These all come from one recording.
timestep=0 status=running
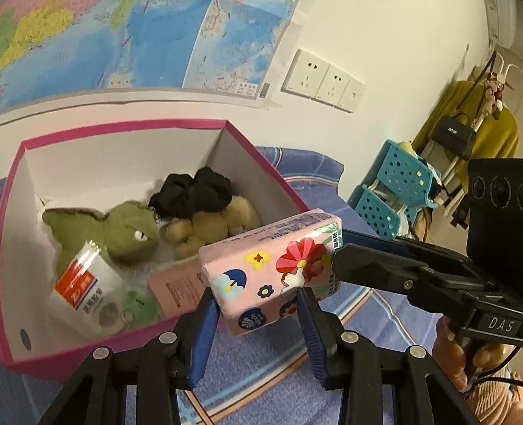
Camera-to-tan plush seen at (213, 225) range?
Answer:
27.6 centimetres
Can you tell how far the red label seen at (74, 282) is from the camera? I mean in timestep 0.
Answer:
15.1 centimetres
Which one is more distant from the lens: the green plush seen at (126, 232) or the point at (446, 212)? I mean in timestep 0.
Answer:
the point at (446, 212)
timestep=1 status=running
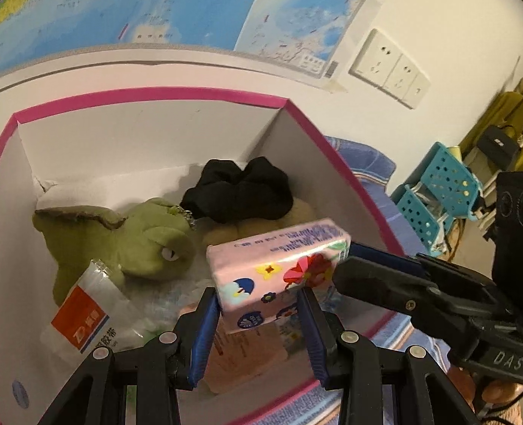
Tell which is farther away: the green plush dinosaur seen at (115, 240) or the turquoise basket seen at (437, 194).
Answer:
the turquoise basket
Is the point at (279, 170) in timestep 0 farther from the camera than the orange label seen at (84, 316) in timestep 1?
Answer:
yes
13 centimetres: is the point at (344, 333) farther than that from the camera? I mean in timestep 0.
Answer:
no
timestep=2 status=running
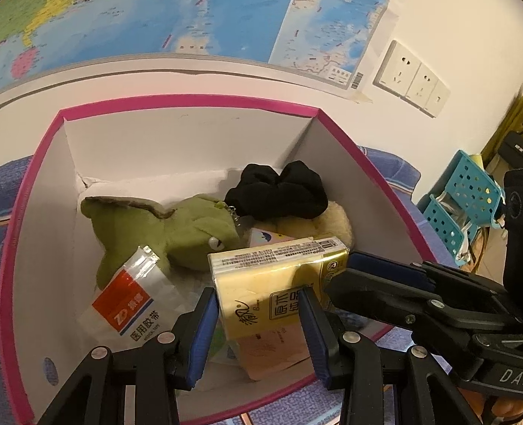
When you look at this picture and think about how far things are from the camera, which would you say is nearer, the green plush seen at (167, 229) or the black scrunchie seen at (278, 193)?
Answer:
the green plush
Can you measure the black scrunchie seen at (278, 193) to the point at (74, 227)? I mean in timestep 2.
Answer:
21.1 centimetres
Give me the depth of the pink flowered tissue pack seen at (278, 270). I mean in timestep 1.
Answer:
10.5 centimetres
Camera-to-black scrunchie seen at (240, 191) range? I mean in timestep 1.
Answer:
19.8 centimetres
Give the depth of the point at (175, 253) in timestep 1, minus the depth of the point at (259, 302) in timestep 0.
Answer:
4.5 centimetres
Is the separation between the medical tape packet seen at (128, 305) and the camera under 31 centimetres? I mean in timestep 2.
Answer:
yes
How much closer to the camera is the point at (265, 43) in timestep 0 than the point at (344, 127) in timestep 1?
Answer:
9.0 centimetres
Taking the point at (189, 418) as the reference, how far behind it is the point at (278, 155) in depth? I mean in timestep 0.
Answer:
32.6 centimetres
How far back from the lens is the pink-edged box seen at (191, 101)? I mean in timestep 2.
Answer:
20.5 centimetres
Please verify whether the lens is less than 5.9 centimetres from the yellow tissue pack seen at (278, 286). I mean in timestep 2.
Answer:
no
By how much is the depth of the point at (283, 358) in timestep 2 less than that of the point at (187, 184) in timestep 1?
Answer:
10.9 centimetres
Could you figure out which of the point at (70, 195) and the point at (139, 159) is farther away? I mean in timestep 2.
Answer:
the point at (139, 159)
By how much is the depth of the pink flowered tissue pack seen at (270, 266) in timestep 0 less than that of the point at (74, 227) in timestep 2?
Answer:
7.9 centimetres
